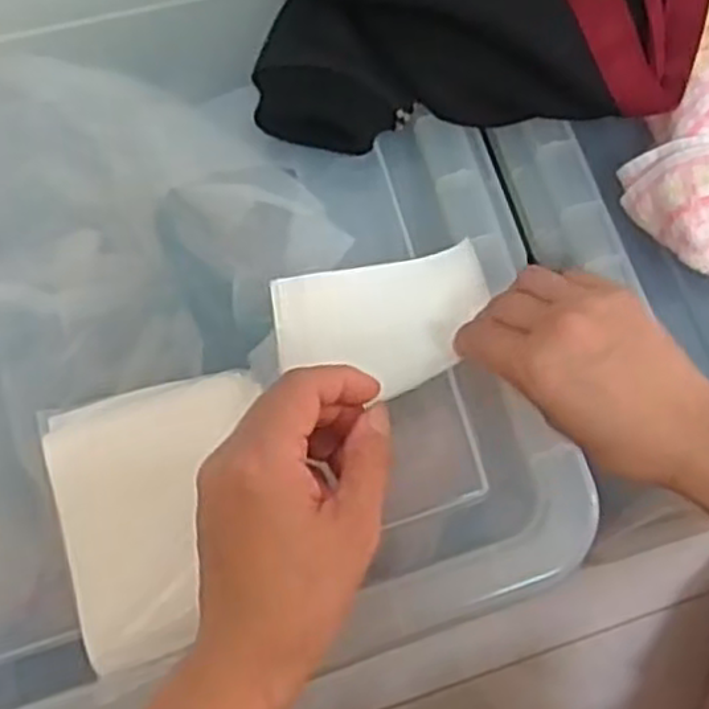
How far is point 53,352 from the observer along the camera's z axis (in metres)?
0.52

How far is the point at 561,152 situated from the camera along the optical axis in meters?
0.53

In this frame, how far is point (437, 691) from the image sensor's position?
2.703ft

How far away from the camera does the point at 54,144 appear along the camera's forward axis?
1.961 ft

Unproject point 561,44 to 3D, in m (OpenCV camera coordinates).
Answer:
(0.120, -0.180, 0.479)

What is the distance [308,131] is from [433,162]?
80 millimetres

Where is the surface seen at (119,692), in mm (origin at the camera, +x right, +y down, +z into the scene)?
(-104, 153, 438)

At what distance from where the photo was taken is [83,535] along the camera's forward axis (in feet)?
1.52

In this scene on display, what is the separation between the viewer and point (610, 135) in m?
0.52

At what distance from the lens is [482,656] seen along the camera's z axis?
82.4 cm

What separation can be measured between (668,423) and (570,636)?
0.51m

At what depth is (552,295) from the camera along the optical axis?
16.21 inches

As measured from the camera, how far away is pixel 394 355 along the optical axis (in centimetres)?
47.3

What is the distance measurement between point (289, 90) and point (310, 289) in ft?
0.41

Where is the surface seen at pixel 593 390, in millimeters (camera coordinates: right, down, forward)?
(105, 15, 373)
